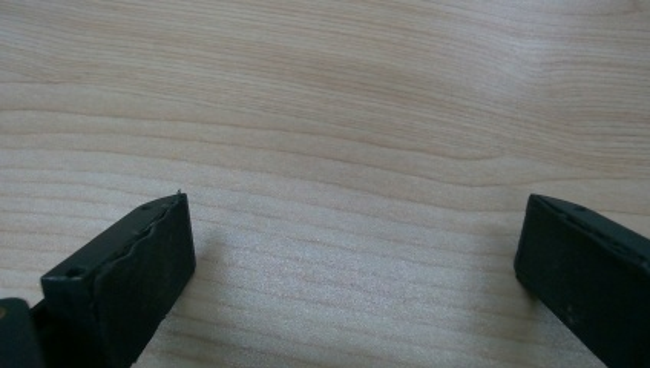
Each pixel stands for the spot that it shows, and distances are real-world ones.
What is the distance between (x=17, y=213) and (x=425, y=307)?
0.418ft

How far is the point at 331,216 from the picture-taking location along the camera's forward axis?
103 mm

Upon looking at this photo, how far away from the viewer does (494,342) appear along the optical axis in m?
0.087

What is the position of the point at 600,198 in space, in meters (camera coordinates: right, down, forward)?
(0.089, 0.005, 0.106)

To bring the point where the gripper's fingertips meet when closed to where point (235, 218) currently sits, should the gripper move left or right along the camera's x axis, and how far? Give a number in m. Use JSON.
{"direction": "left", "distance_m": 0.036}

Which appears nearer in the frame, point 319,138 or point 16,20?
point 319,138

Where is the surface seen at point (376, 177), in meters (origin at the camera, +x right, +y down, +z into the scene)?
(0.017, -0.002, 0.110)

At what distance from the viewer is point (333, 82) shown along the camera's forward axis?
129mm

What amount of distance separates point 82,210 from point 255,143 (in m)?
0.058

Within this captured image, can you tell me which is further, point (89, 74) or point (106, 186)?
point (89, 74)

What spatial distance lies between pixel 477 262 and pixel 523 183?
1.31 inches

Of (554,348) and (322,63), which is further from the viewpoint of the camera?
(322,63)

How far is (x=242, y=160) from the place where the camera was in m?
0.113

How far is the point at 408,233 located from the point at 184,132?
0.084 meters

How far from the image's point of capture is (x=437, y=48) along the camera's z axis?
137 millimetres

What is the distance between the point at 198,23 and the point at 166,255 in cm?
11.4

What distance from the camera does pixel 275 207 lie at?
0.105 meters

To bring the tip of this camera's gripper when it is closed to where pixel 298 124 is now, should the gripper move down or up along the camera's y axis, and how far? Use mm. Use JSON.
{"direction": "up", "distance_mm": 28}

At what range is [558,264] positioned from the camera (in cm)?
7.2

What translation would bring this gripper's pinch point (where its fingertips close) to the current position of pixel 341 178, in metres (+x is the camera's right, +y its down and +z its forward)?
(-0.003, -0.008, -0.003)

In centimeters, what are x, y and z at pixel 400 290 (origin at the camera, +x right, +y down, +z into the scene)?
(2.1, 3.0, 9.4)

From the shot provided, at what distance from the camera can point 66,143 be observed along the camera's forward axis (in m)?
0.116

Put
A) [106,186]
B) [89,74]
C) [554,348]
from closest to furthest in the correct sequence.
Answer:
[554,348] < [106,186] < [89,74]

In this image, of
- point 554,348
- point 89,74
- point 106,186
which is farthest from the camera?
point 89,74

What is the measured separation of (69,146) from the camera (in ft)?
0.379

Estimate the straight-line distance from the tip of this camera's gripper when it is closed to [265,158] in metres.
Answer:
0.032
